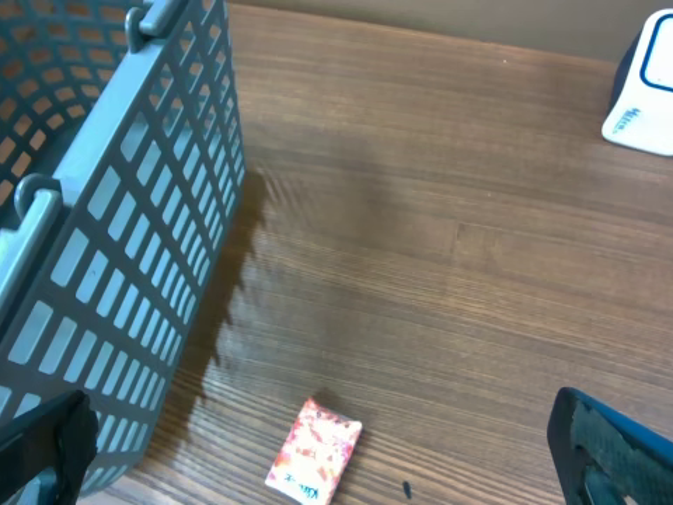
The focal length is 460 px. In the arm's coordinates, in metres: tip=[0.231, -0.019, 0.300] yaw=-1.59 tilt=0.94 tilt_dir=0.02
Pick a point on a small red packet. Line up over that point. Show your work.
Small red packet: pixel (317, 448)
Where the gripper would land: (336, 469)
Offset right in the image ≈ -0.014 m
Offset up in the image ≈ 0.016 m
Image right, in the arm's axes = (cos(yaw), sin(yaw)) = (cos(-1.59), sin(-1.59)) = (-0.019, -1.000)
Image up, in the arm's axes = (-sin(yaw), cos(yaw)) = (1.000, -0.019)
Move = offset right * image right + offset up * image up = -0.014 * (-0.019, -1.000) + 0.016 * (1.000, -0.019) = (0.016, 0.014) m
New position = tip + move = (0.231, -0.019) + (0.016, 0.014) = (0.247, -0.005) m
Length of the move = sqrt(0.016^2 + 0.014^2) = 0.021 m
Lined up before moving (within 0.02 m)? 0.021 >= 0.02, so no
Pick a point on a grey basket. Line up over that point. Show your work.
Grey basket: pixel (90, 236)
Where the gripper would land: (336, 469)
Offset right in the image ≈ -0.114 m
Offset up in the image ≈ 0.092 m
Image right, in the arm's axes = (cos(yaw), sin(yaw)) = (cos(-1.59), sin(-1.59)) = (-0.019, -1.000)
Image up, in the arm's axes = (-sin(yaw), cos(yaw)) = (1.000, -0.019)
Move = offset right * image right + offset up * image up = -0.114 * (-0.019, -1.000) + 0.092 * (1.000, -0.019) = (0.094, 0.112) m
New position = tip + move = (0.231, -0.019) + (0.094, 0.112) = (0.325, 0.093) m
Length of the move = sqrt(0.094^2 + 0.112^2) = 0.146 m
Lined up before moving (within 0.02 m)? 0.146 >= 0.02, so no
